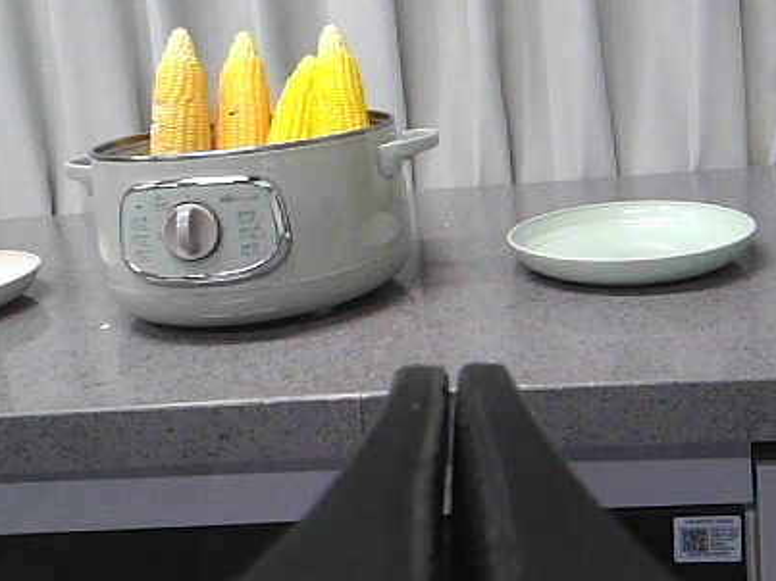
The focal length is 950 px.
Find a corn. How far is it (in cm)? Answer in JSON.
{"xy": [243, 126], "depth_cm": 81.6}
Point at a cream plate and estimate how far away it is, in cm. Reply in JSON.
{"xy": [615, 241], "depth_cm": 82.0}
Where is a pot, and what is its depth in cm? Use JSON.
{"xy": [216, 237], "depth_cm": 64.8}
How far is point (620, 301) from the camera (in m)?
0.685
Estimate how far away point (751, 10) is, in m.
1.120
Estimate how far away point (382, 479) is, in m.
0.087
